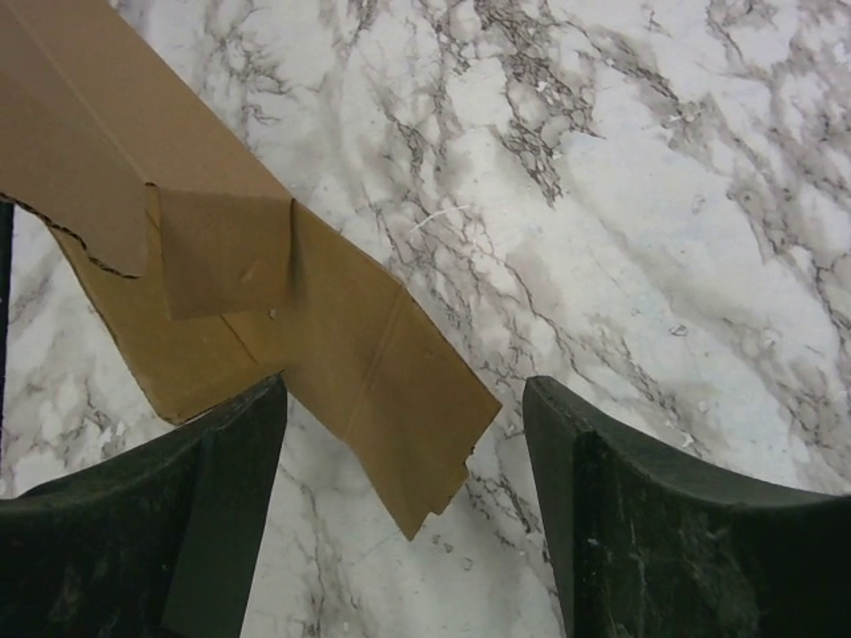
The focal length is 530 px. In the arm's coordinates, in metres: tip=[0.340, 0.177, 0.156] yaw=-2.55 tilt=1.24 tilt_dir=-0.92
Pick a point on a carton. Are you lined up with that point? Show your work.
Carton: at (220, 286)
Where the gripper would land if lowered straight down: (454, 445)
Offset right in the picture ≈ -0.061 m
Offset up in the picture ≈ 0.036 m
Picture right, in the arm's axes = (cos(yaw), sin(yaw)) = (cos(-2.55), sin(-2.55)) = (-0.830, -0.558)
Picture up, in the arm's axes = (-sin(yaw), cos(yaw)) = (0.558, -0.830)
Move = offset right × picture right + offset up × picture up = -0.061 × (-0.830, -0.558) + 0.036 × (0.558, -0.830) = (0.071, 0.004) m
New position = tip + move = (0.340, 0.177) + (0.071, 0.004) = (0.411, 0.181) m
Length of the move = √(0.071² + 0.004²) = 0.071 m
Lined up (within 0.02 m)? 0.071 ≥ 0.02, so no
